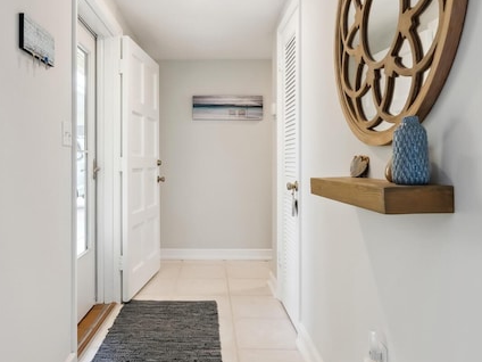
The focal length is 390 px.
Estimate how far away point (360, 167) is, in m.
1.36
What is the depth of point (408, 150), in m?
0.92
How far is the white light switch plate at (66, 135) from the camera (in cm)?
193.5
